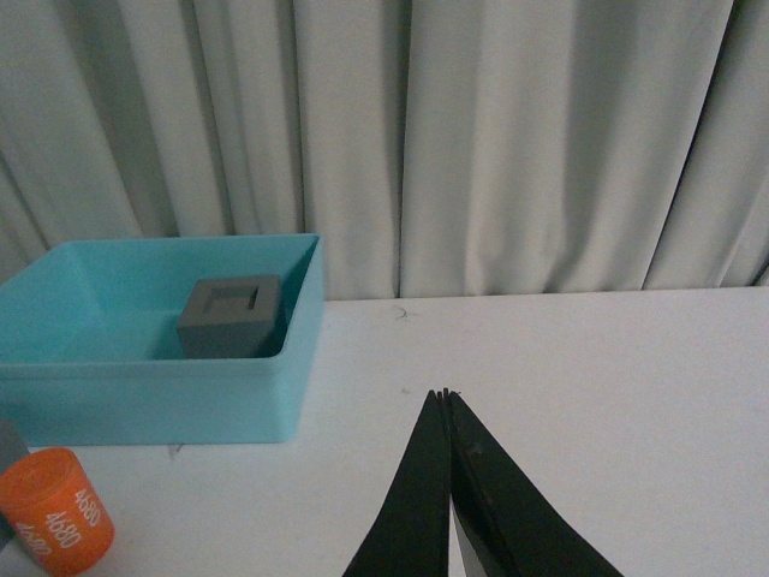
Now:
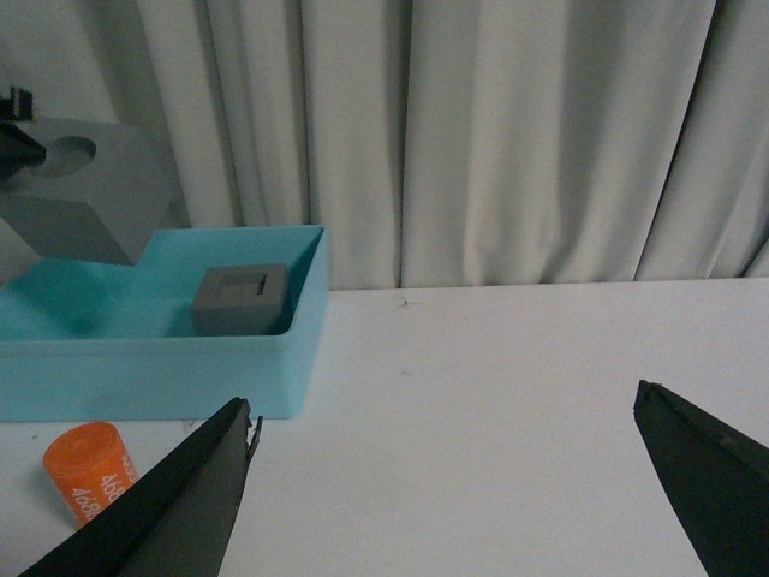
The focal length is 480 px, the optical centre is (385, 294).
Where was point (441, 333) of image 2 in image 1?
[442, 347]
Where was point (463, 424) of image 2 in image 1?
hidden
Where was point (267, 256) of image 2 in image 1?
[259, 266]
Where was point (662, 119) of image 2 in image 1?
[675, 122]
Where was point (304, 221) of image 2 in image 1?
[298, 229]
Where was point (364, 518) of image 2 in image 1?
hidden
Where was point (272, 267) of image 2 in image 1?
[264, 279]
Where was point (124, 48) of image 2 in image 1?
[105, 47]
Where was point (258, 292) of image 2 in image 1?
[250, 307]
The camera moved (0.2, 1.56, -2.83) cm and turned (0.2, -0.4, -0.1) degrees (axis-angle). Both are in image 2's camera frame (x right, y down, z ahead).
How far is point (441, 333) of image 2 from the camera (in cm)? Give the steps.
Same point in image 1: (442, 347)
Lens distortion: small
Corrected for the turn = (442, 347) rotated by (-0.2, 0.4, 0.1) degrees = (445, 349)
Shift in y = 349 - 333 = 16 px
Pixels from centre = 349 - 294 = 55 px
Depth = (focal length · move down - pixels from centre · move ahead) / shift = (480 · 1.56 - 55 · (-2.83)) / 16 = (748.8 - (-155.65)) / 16 = 904.45 / 16 = 56.5 cm
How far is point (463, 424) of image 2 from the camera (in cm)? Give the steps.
Same point in image 1: hidden, so can't triangulate
Depth by eye ≈ 45.1 cm
